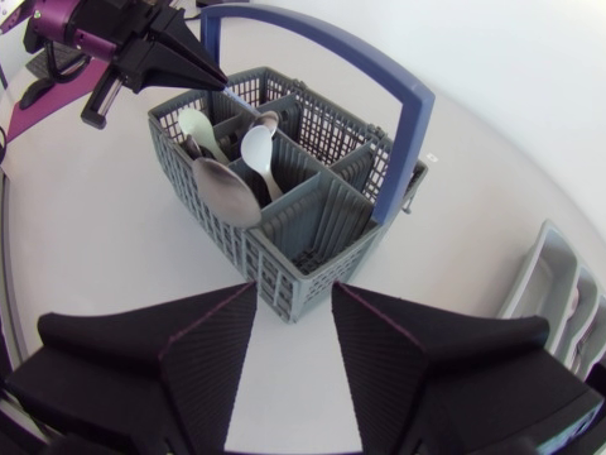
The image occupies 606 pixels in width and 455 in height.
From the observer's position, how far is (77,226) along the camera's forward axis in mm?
279

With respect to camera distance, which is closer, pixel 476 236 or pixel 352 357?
pixel 352 357

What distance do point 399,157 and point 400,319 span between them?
0.378 feet

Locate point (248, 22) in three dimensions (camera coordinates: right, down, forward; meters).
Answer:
(-0.172, -0.648, 0.729)

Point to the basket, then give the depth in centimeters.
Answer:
(298,240), 25.1 centimeters

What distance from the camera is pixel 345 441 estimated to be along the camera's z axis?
198mm

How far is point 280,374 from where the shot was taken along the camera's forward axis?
230 millimetres

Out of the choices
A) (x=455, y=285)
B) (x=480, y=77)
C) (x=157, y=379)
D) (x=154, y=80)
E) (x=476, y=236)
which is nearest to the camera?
(x=157, y=379)

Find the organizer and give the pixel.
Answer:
(562, 303)

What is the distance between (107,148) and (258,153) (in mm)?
305

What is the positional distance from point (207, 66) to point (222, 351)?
225 millimetres

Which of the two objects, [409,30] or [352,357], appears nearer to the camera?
[352,357]

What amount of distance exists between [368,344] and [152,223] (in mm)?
297

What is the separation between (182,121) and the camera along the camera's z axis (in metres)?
0.21

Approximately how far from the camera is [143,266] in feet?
0.88

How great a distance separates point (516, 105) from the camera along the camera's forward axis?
1.497 feet

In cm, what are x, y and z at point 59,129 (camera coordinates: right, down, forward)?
(-46.5, -18.0, 37.8)

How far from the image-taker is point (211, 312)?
2.59 inches

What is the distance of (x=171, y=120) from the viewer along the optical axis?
0.838ft
